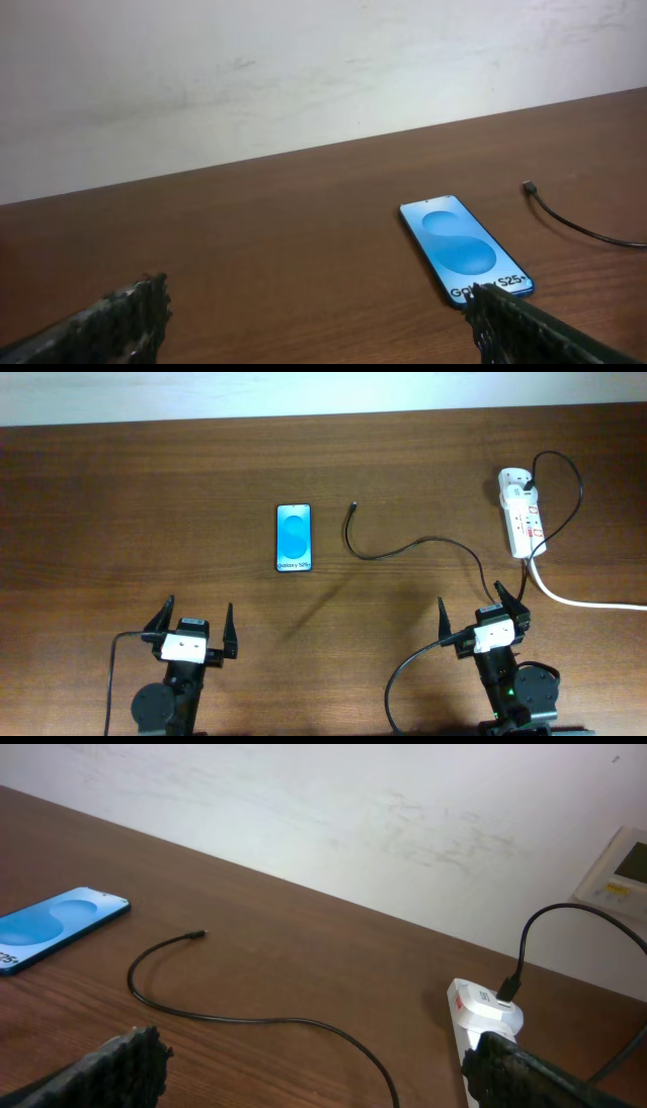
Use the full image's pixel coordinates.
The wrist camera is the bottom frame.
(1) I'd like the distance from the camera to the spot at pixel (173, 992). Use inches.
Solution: Around 12.7 in.
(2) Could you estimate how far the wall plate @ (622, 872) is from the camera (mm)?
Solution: Around 511 mm.
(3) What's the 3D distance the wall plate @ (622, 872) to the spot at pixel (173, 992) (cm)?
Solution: Around 66.5 cm.
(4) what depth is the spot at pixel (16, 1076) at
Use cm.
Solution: Around 22.2 cm.
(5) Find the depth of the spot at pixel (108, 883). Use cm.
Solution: Around 46.2 cm.
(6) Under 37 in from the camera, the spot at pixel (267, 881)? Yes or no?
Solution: Yes.
